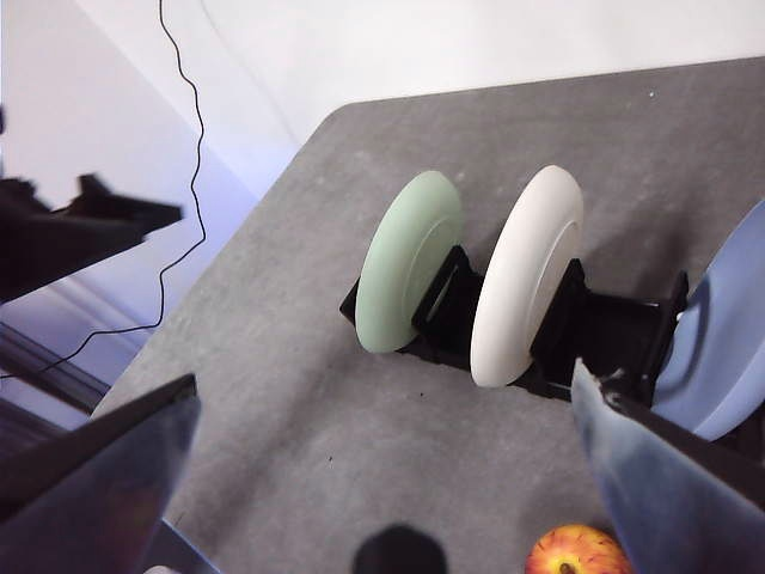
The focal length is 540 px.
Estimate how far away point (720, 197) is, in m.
0.55
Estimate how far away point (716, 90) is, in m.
0.64
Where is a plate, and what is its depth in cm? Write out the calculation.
Location: (540, 238)
Endpoints: (479, 384), (568, 175)
Size in pixels = sqrt((568 - 479)^2 + (384 - 175)^2) = 227 px
Physical size ≈ 17.9 cm
Distance = focal length * physical size / size in pixels = 540 * 17.9 / 227 = 42.6 cm
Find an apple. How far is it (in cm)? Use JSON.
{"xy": [575, 549], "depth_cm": 36.3}
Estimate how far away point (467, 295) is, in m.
0.62
